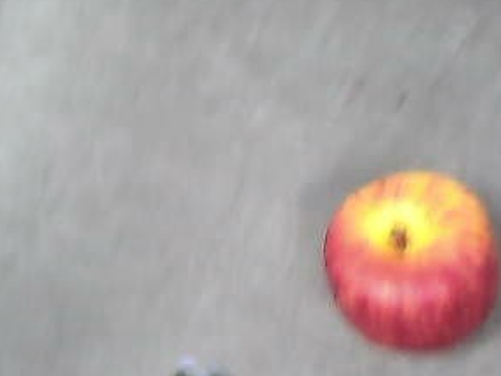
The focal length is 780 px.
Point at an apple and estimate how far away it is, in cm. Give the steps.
Position in the image: (409, 248)
Edges: (411, 171), (411, 349)
Apparent size = 349 - 171 = 178 px
Real size ≈ 7.2 cm
Distance = focal length · real size / apparent size = 780 · 7.2 / 178 = 31.6 cm
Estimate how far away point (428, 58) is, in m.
0.42
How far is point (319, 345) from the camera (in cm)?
36.5
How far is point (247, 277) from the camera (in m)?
0.39
